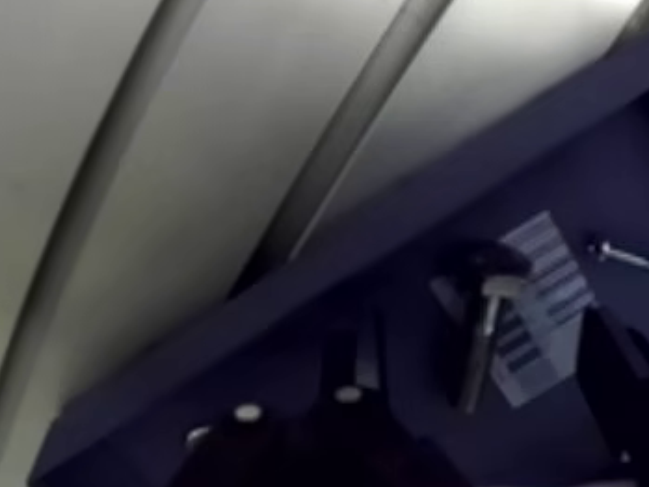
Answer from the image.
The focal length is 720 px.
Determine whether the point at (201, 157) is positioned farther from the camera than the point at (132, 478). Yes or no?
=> no
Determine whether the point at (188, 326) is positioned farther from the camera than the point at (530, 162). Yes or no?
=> yes
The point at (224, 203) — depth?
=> 17.8 centimeters
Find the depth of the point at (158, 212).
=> 17.8 centimeters
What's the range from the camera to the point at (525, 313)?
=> 18.6 centimeters
